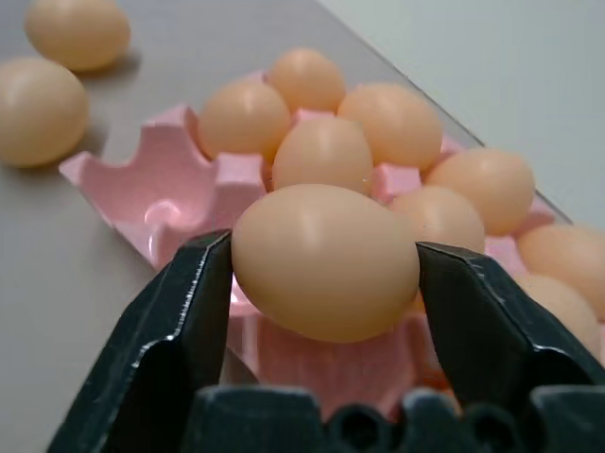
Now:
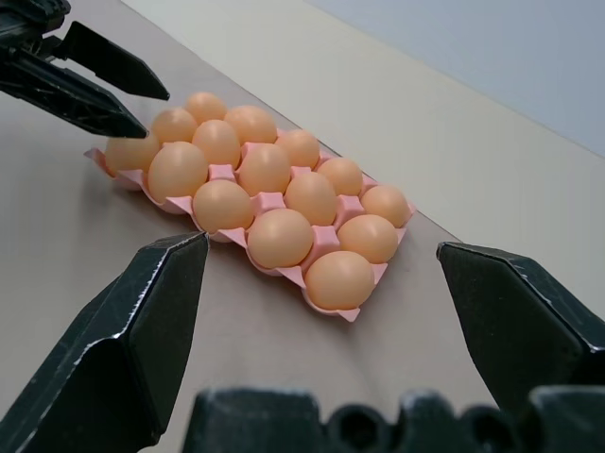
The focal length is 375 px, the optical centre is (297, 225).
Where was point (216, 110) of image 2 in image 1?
[327, 87]
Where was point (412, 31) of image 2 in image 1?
out of view
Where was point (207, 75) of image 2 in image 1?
[303, 14]
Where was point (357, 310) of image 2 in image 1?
out of view
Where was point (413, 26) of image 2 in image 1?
out of view
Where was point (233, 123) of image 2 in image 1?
[357, 117]
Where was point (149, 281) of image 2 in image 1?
on the gripper
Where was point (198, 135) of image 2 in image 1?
[293, 143]
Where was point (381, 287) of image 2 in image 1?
out of view
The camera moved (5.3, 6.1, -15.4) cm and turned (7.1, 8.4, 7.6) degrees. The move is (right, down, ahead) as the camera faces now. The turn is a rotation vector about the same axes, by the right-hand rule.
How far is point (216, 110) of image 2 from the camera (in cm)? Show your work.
Same point in image 1: (327, 87)
Lens distortion: small
Without the rotation = (327, 87) rotated by (-7.1, -8.4, -7.6) degrees = (257, 138)
Parallax in x = 257 - 216 = 41 px
Pixels from centre = 257 - 297 = -40 px
Depth = (focal length * move right - pixels from centre * move ahead) / parallax = (375 * 5.3 - (-40) * (-15.4)) / 41 = (1987.5 - 616) / 41 = 1371.5 / 41 = 33.5 cm
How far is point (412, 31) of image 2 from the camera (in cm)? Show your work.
Same point in image 1: out of view, so can't triangulate
Depth ≈ 66.4 cm
